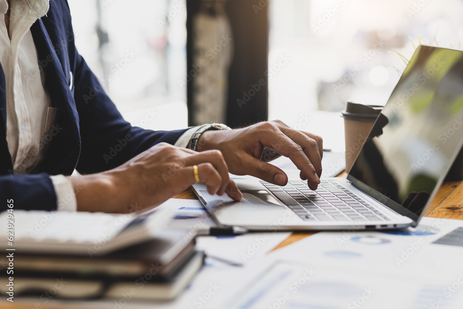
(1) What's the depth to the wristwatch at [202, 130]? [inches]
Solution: 43.8 in or so.
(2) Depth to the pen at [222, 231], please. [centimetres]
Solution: Approximately 79.8 cm.
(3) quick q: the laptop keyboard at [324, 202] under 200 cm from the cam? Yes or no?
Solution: yes
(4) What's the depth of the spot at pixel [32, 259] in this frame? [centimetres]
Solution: 65.5 cm or so.
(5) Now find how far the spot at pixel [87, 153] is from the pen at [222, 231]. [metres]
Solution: roughly 0.515 m
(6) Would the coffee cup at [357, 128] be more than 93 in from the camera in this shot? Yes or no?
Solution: no
